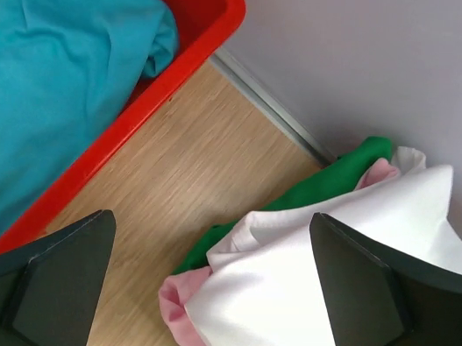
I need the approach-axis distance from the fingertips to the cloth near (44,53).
15.9 centimeters.

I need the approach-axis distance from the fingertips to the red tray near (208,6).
18.5 centimeters.

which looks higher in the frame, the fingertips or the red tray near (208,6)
The red tray near (208,6).

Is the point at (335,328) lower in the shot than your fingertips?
Yes.

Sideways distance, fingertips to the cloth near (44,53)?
12.9 centimeters to the left.

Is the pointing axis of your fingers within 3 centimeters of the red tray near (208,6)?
Yes.

